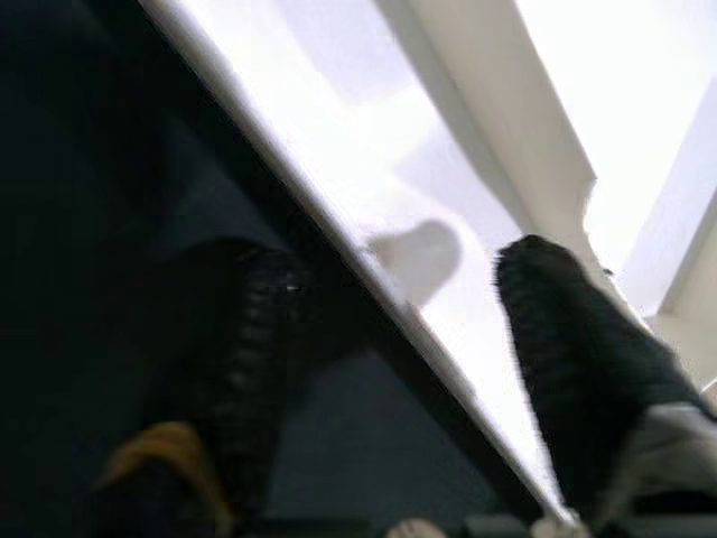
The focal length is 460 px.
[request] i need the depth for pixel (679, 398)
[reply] 6.2 centimetres
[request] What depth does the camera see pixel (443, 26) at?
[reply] 12.6 centimetres
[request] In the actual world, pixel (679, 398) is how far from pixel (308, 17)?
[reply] 10.9 centimetres
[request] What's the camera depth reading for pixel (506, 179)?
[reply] 14.4 centimetres
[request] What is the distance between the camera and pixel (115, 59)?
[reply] 8.9 centimetres
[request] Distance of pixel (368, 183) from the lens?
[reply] 12.6 centimetres
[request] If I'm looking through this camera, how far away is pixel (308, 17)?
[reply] 11.2 centimetres
